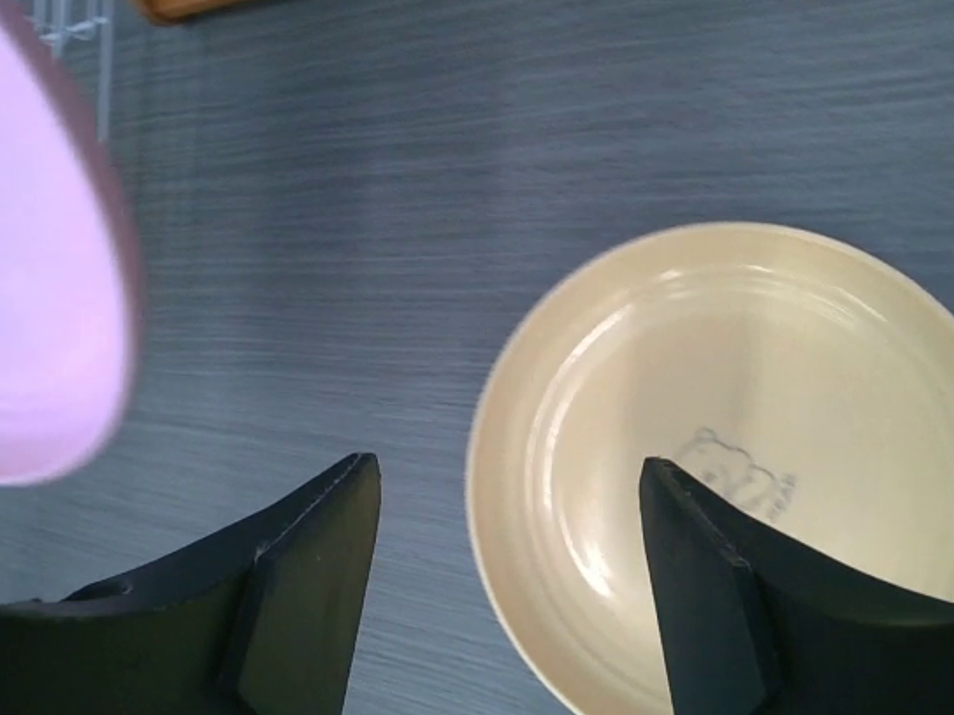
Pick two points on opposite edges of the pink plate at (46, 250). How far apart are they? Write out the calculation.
Real span ≈ 11.8 cm
Opposite edges: (47, 51), (47, 478)
Span in the image = 478 - 51 = 427 px
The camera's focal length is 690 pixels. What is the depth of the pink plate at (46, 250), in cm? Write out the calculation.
Depth = focal length × real span / span in the image = 690 × 11.8 / 427 = 19.1 cm
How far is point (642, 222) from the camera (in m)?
0.29
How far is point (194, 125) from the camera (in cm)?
42.0
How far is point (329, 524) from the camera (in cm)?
11.2
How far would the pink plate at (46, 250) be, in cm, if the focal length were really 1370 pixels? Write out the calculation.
Depth = focal length × real span / span in the image = 1370 × 11.8 / 427 = 37.9 cm
